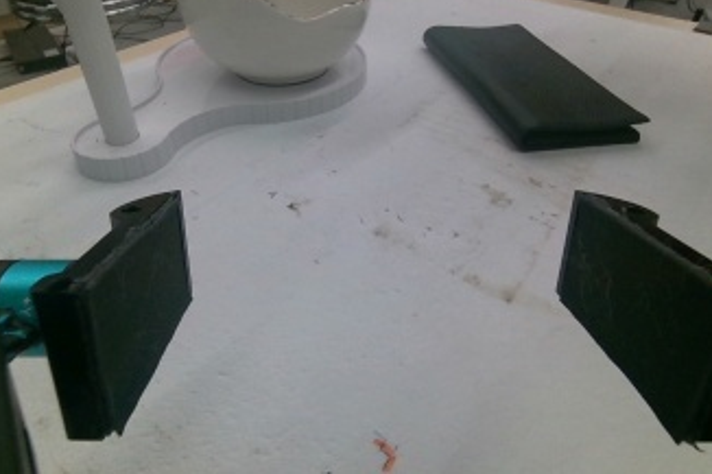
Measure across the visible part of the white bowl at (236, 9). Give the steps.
Actual size ≈ 12.1 cm
Edge pixels: (184, 17), (365, 17)
Size in pixels = 365 − 184 = 181 px
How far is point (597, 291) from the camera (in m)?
0.093
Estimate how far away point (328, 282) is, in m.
0.220
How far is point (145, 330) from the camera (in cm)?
7.9
